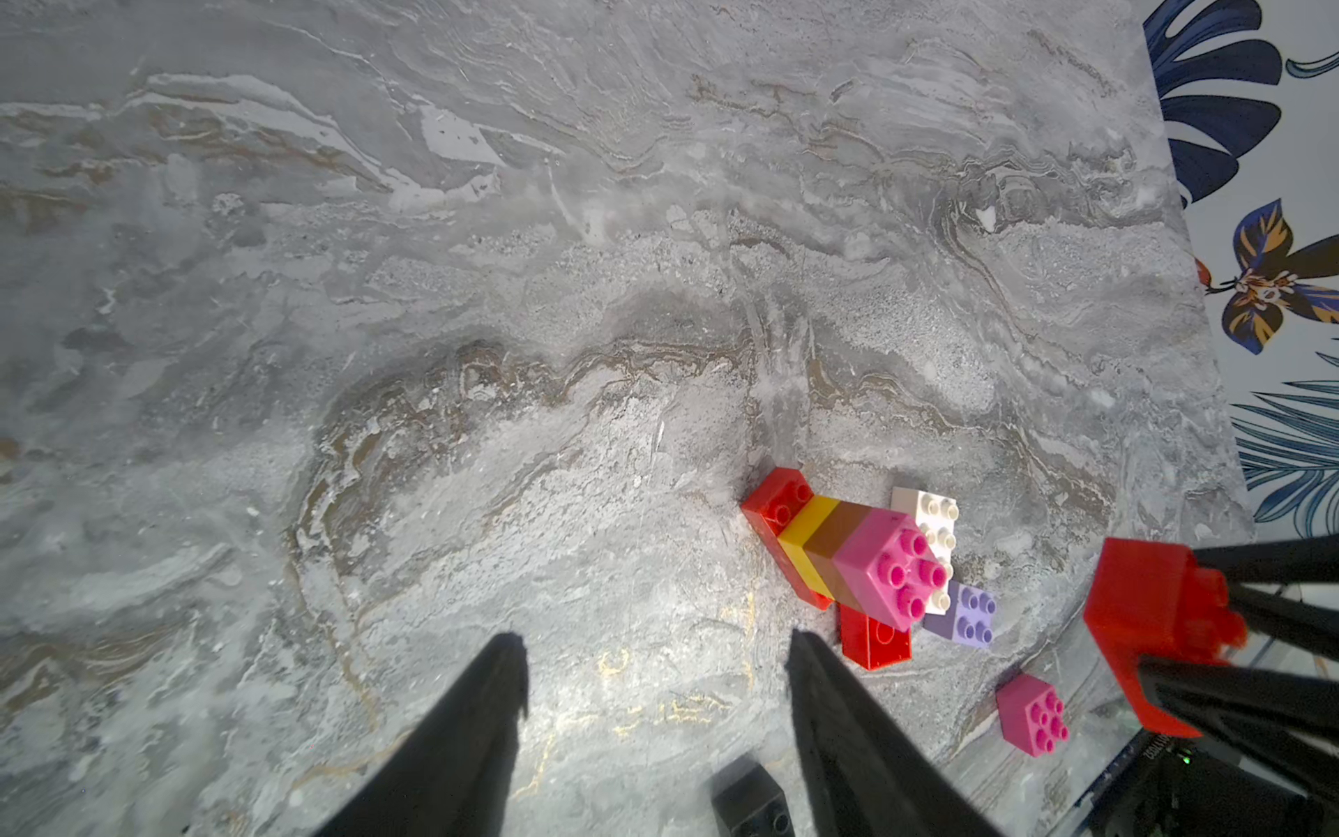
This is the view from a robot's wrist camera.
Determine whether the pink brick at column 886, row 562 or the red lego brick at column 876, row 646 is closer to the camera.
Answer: pink brick
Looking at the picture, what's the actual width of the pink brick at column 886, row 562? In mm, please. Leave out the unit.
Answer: 36
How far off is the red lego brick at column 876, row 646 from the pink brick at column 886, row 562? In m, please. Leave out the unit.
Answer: 0.097
